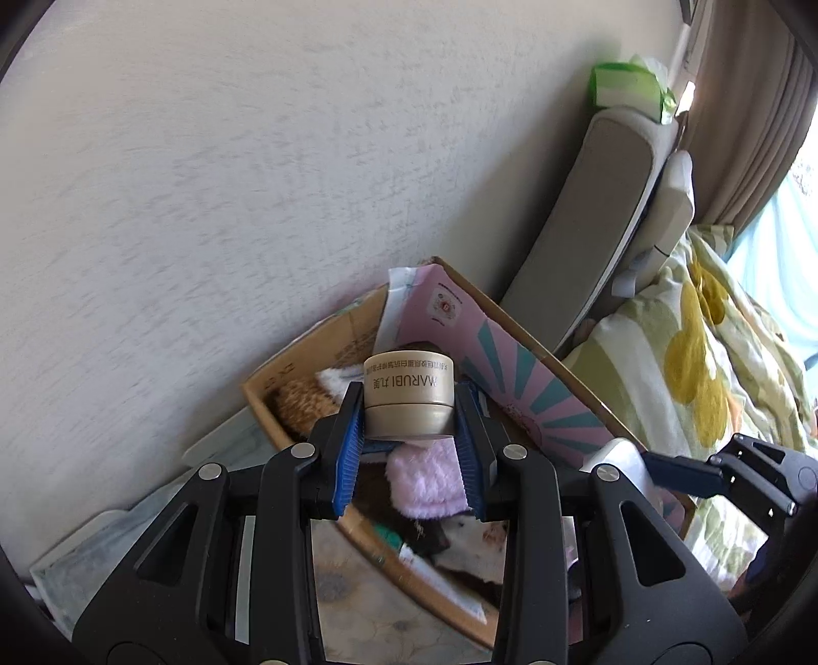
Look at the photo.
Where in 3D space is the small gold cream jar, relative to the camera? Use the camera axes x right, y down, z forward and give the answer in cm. 0.1, 2.0, 10.2
